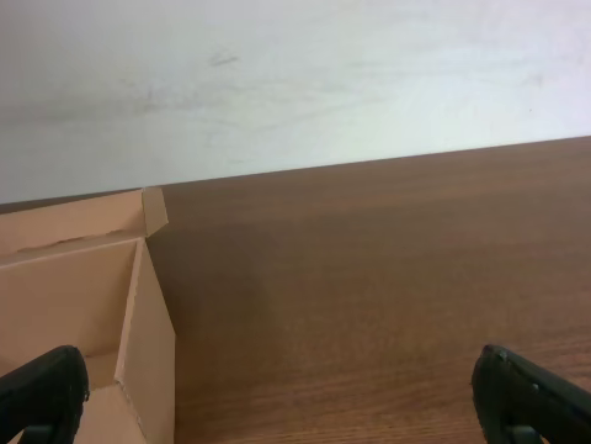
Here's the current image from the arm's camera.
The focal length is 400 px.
Guess how far the point at 213,205 is from the lens. Use centimeters. Use a full sentence.
Answer:
The camera sees the point at 213,205 at a depth of 54.5 centimetres.
Of the point at 218,89 and the point at 436,215, which sits deeper in the scene? Use a full sentence.
Answer:
As for the point at 218,89 and the point at 436,215, the farther away is the point at 218,89.
In this image, is the point at 553,56 over 36 centimetres away from the camera? Answer yes or no.
Answer:
yes
Find the distance between the point at 459,151 and the camera. Use centimeters. Use a full sentence.
Answer:
The depth of the point at 459,151 is 61.9 centimetres.
